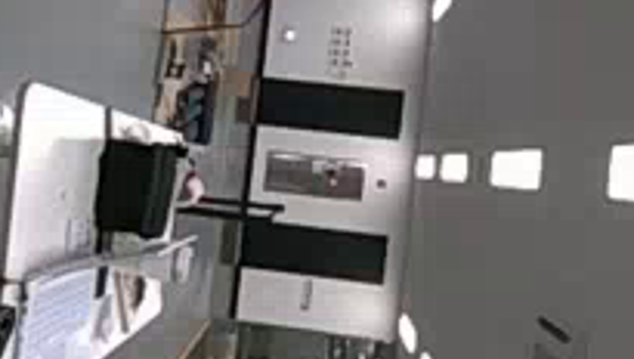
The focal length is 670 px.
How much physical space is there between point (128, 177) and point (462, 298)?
18.706 ft

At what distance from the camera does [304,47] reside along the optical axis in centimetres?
1002.1

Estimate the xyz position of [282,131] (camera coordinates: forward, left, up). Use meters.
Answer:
(10.087, 0.538, 0.732)

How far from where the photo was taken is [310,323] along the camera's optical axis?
10.069 m

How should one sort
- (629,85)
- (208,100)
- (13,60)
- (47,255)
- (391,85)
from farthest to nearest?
(391,85), (208,100), (629,85), (13,60), (47,255)

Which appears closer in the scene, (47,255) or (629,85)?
(47,255)

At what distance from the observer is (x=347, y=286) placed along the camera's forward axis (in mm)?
10092

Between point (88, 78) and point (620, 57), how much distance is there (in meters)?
2.835

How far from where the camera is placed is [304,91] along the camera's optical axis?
10059mm

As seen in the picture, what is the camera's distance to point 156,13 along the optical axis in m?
4.281

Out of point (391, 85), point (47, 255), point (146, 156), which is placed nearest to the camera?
point (47, 255)

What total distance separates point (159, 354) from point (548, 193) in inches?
142.66

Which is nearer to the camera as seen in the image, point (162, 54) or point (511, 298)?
point (162, 54)

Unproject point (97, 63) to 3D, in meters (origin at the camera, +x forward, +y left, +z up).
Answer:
(3.332, 1.135, 0.599)

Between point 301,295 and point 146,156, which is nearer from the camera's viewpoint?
point 146,156

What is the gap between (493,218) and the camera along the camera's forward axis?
598.5cm

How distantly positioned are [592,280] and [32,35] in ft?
10.249

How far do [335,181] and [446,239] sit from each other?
2.686m

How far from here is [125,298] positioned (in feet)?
5.652

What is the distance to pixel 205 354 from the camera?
8893mm

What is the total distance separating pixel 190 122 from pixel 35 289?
4.556m

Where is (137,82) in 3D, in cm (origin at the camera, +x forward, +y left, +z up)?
(406.3, 112.3, 60.9)

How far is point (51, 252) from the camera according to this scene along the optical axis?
121.1 cm
